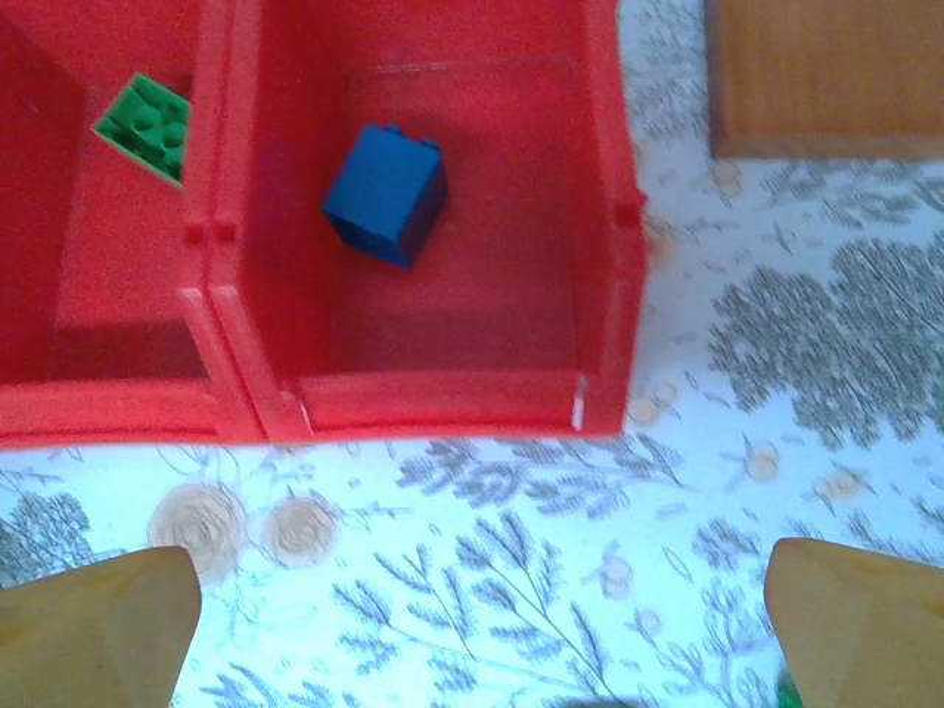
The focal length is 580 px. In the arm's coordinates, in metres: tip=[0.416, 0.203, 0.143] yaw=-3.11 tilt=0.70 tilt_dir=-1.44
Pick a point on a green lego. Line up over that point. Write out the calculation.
Green lego: at (142, 124)
Going straight down, the gripper lands at: (509, 534)
Offset right in the picture ≈ -0.147 m
Offset up in the picture ≈ 0.167 m
Picture right, in the arm's axes = (cos(yaw), sin(yaw)) = (cos(-3.11), sin(-3.11)) = (-1.000, -0.032)
Picture up, in the arm's axes = (-sin(yaw), cos(yaw)) = (0.032, -1.000)
Move = offset right · picture right + offset up · picture up = -0.147 · (-1.000, -0.032) + 0.167 · (0.032, -1.000) = (0.152, -0.162) m
Target = tip + move = (0.416, 0.203) + (0.152, -0.162) = (0.568, 0.041) m
Length of the move = √(0.152² + (-0.162)²) = 0.222 m
Lined up before the move (within 0.02 m)? 0.222 ≥ 0.02, so no
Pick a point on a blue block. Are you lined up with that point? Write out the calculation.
Blue block: at (385, 199)
Going straight down, the gripper lands at: (509, 534)
Offset right in the picture ≈ -0.039 m
Offset up in the picture ≈ 0.119 m
Picture right, in the arm's axes = (cos(yaw), sin(yaw)) = (cos(-3.11), sin(-3.11)) = (-1.000, -0.032)
Picture up, in the arm's axes = (-sin(yaw), cos(yaw)) = (0.032, -1.000)
Move = offset right · picture right + offset up · picture up = -0.039 · (-1.000, -0.032) + 0.119 · (0.032, -1.000) = (0.043, -0.118) m
Target = tip + move = (0.416, 0.203) + (0.043, -0.118) = (0.459, 0.085) m
Length of the move = √(0.043² + (-0.118)²) = 0.126 m
Lined up (within 0.02 m)? 0.126 ≥ 0.02, so no
